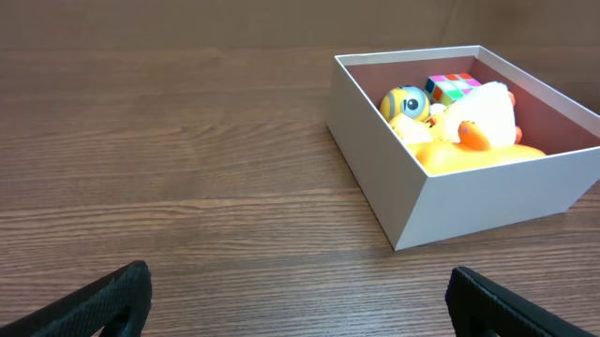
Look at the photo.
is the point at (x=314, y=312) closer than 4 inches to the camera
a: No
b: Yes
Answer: a
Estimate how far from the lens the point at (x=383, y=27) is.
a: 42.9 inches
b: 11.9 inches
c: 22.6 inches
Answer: c
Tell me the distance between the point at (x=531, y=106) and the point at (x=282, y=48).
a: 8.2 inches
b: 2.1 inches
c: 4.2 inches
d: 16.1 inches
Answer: d
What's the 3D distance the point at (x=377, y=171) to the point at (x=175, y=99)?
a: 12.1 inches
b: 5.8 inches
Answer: a
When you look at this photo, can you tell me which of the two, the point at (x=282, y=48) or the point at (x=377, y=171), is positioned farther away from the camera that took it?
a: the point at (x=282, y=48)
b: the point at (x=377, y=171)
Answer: a
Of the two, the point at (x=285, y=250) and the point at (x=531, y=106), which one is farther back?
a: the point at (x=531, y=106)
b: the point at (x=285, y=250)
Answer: a
